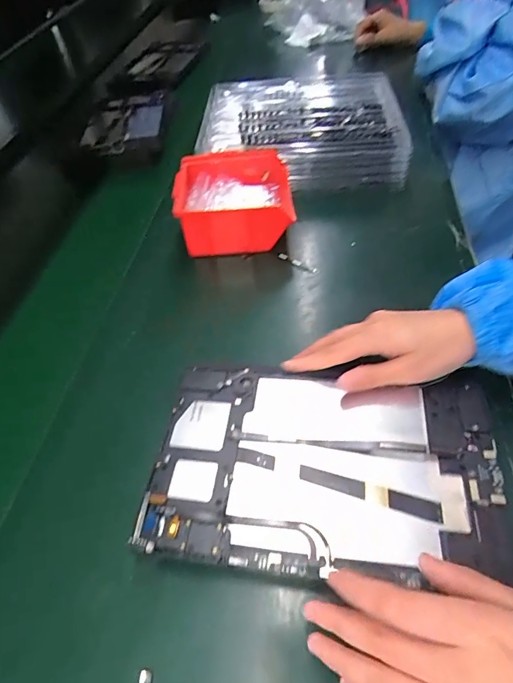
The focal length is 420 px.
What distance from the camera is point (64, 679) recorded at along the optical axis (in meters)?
0.265

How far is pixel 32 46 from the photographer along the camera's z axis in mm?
1028

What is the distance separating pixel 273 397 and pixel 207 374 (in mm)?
67

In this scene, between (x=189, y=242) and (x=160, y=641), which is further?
(x=189, y=242)

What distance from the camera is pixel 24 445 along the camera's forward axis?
0.375 meters

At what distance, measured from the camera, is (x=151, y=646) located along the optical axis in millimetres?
275

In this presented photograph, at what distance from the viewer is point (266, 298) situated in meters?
0.482

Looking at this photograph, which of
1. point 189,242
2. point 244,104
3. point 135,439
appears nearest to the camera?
point 135,439

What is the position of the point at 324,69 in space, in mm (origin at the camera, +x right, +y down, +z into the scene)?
(149, -597, 934)

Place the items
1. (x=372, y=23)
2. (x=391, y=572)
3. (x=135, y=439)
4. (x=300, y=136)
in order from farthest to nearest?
1. (x=372, y=23)
2. (x=300, y=136)
3. (x=135, y=439)
4. (x=391, y=572)

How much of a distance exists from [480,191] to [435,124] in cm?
16.0

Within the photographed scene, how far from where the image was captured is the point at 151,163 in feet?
2.257

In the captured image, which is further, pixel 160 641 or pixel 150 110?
pixel 150 110

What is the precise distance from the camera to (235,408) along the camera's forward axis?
0.344 m

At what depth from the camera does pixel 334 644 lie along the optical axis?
23.3cm

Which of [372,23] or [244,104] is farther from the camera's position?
[372,23]

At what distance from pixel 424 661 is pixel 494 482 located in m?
0.131

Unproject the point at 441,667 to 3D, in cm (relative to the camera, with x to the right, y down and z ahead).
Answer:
(8.8, 15.5, 20.0)

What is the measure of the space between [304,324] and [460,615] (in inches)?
12.16

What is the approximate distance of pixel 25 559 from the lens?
311mm

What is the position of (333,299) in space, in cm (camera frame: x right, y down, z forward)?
(8.6, -4.7, 47.3)

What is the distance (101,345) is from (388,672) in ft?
1.166

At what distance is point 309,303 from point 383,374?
0.161 meters
